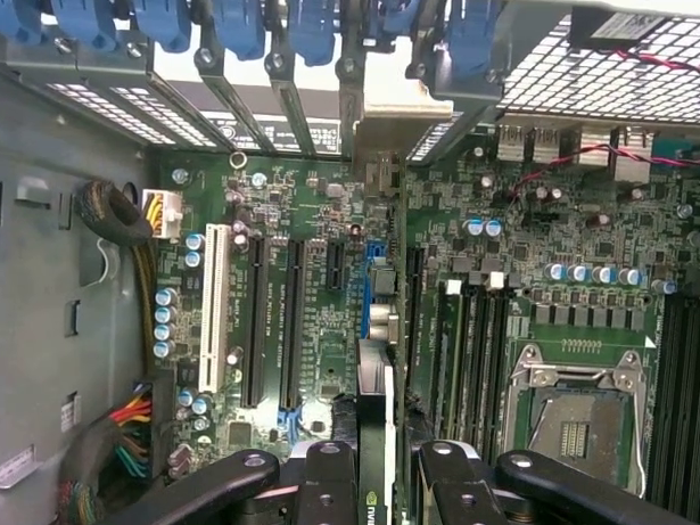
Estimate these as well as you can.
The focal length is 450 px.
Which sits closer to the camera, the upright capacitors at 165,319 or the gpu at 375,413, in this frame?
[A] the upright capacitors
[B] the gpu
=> [B]
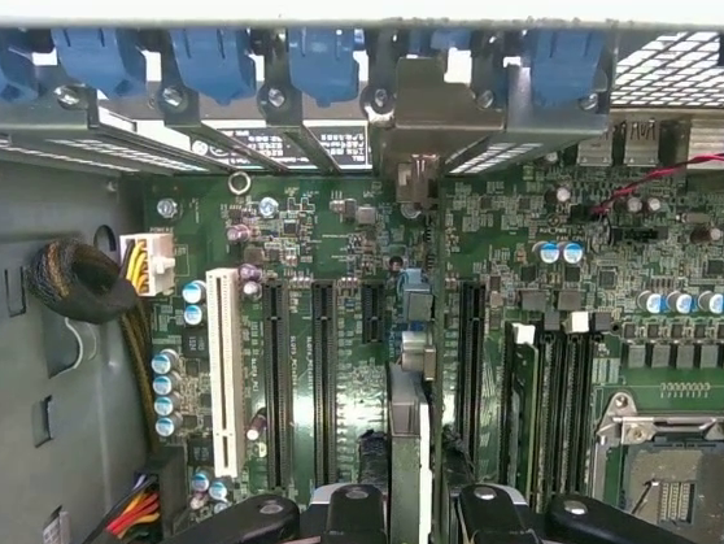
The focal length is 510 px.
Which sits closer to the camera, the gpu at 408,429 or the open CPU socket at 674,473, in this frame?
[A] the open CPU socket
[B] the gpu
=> [B]
